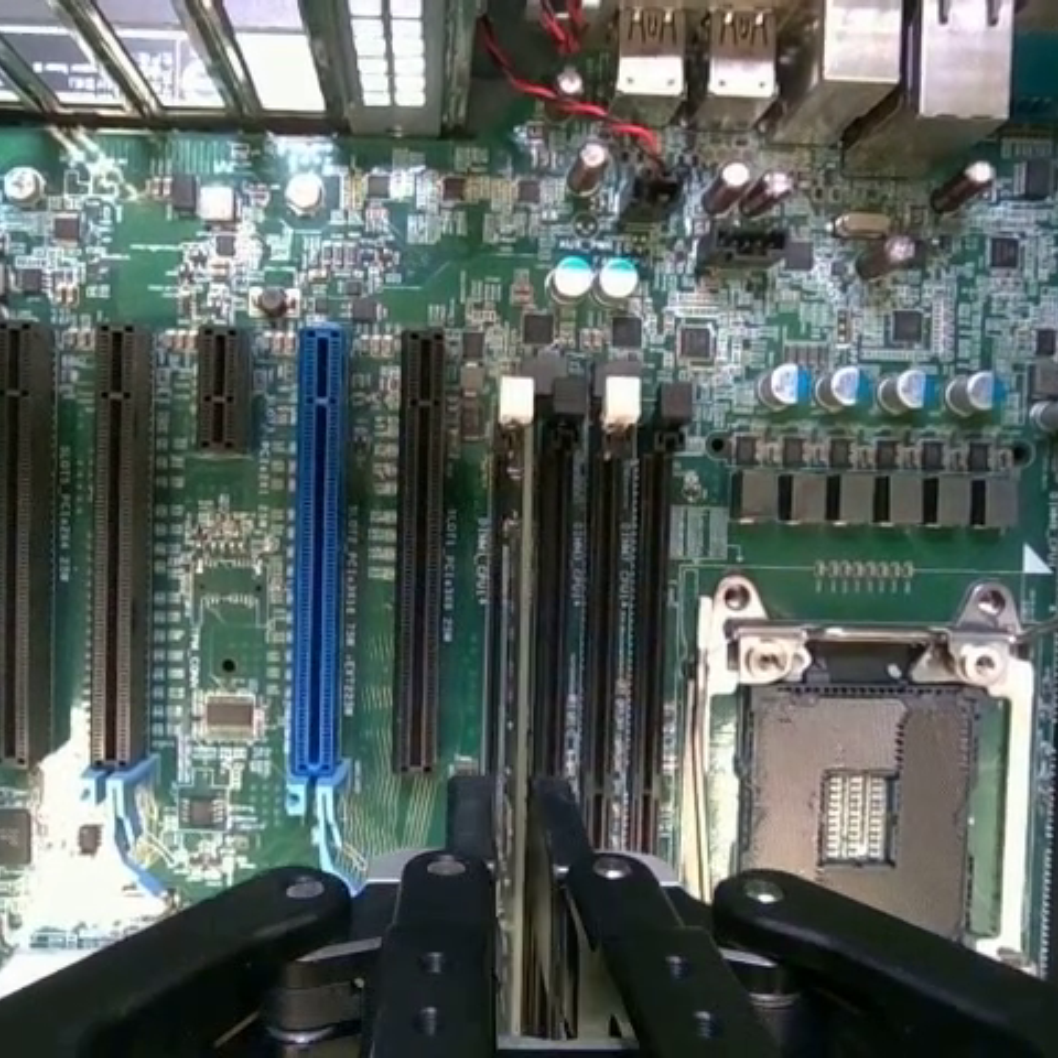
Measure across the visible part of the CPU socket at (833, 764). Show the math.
Actual size ≈ 7.7 cm
Edges: (683, 760), (1031, 771)
Size in the image = sqrt((1031 - 683)^2 + (771 - 760)^2) = 348 px
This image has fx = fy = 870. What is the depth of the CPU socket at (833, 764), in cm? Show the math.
Distance = focal length * actual size / size in the image = 870 * 7.7 / 348 = 19.2 cm
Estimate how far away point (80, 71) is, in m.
0.162
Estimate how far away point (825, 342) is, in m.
0.185
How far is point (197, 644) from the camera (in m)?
0.183
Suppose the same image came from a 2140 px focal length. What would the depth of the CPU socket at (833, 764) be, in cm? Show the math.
Distance = focal length * actual size / size in the image = 2140 * 7.7 / 348 = 47.4 cm
